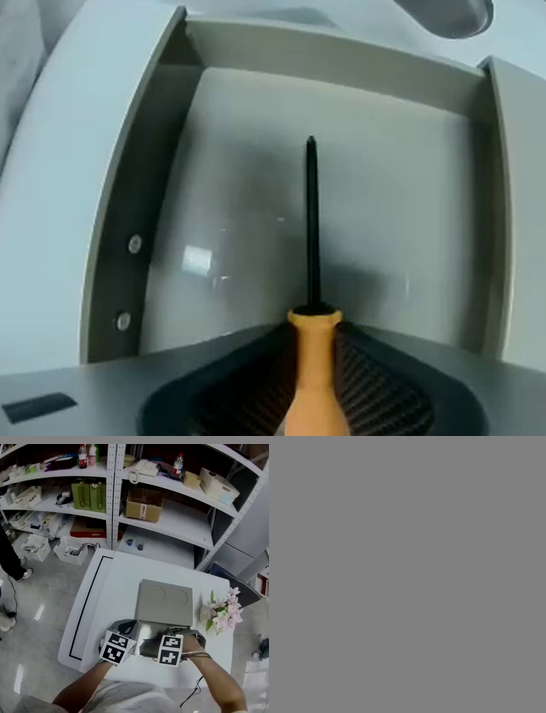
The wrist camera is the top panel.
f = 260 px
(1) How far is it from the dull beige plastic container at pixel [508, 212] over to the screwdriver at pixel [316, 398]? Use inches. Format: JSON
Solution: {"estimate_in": 4.4}
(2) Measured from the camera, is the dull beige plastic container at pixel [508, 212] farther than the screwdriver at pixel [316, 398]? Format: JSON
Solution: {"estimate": false}
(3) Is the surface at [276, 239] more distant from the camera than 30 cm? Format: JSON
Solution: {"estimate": false}
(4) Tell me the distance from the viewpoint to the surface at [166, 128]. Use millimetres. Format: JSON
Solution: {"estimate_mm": 111}
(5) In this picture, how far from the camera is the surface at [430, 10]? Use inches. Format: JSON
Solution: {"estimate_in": 2.5}
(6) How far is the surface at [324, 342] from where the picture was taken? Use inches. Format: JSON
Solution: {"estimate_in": 4.0}
